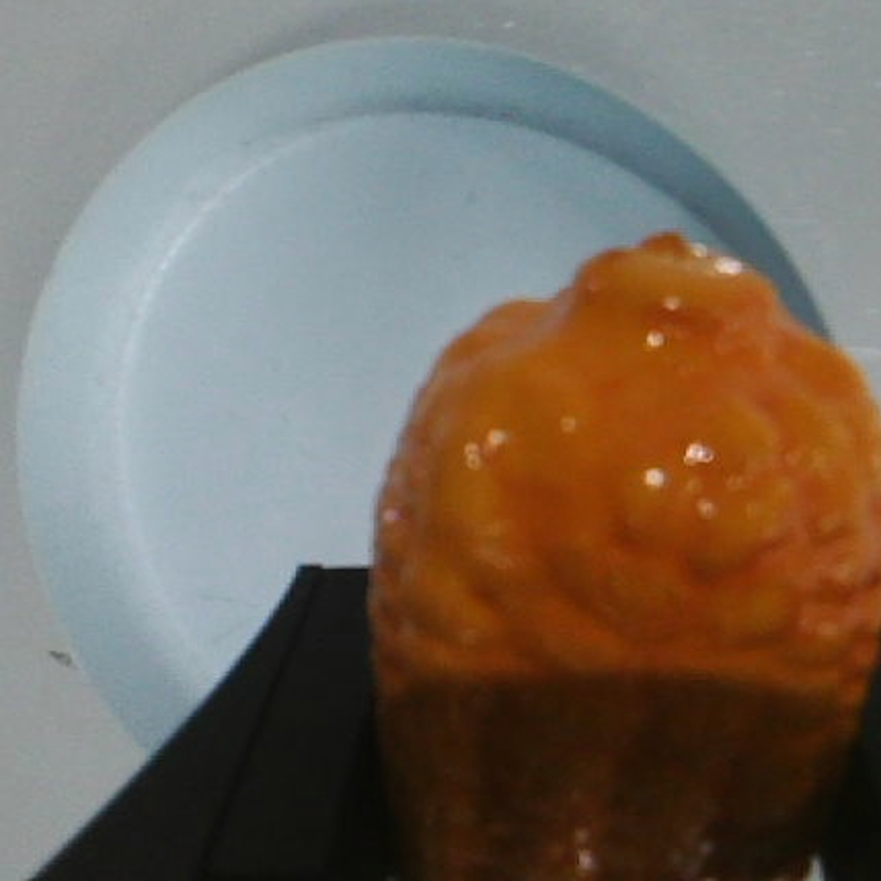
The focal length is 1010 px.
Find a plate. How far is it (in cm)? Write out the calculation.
Pixel: (265, 276)
Edges: (27, 515), (654, 120)
Span in the image = √((654 − 27)² + (515 − 120)²) = 741 px
Physical span ≈ 16.1 cm
Depth = focal length × physical span / span in the image = 1010 × 16.1 / 741 = 21.9 cm
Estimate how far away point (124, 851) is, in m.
0.07
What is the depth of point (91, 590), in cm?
23.0
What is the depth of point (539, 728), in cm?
7.9
